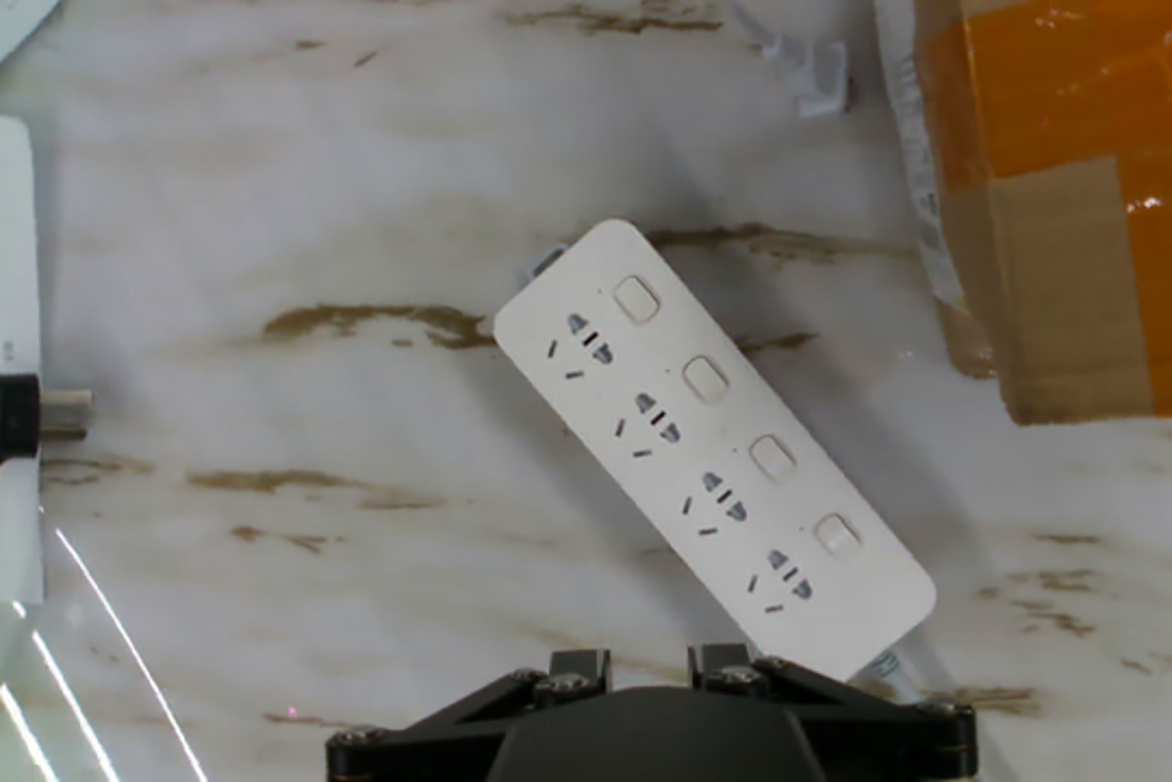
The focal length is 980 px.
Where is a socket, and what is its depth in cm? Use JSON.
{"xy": [693, 435], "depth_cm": 39.8}
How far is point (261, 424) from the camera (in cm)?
43.2
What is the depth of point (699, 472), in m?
0.40
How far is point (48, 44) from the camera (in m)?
0.42
